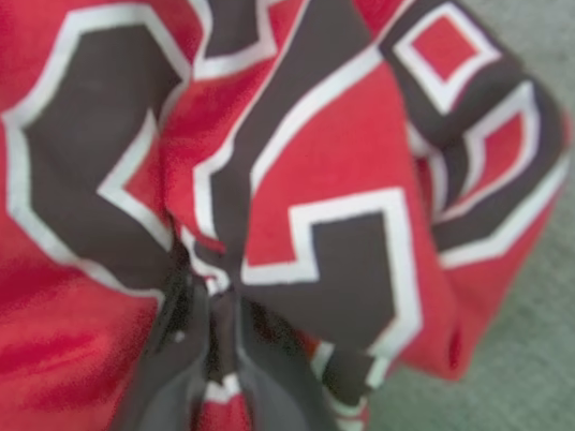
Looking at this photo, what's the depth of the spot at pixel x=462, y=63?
3.1 inches
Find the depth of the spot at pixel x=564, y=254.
3.6 inches
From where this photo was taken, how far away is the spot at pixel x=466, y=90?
3.0 inches
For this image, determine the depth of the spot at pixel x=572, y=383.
3.5 inches
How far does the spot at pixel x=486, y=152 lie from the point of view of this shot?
3.1 inches
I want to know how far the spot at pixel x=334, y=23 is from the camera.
3.2 inches
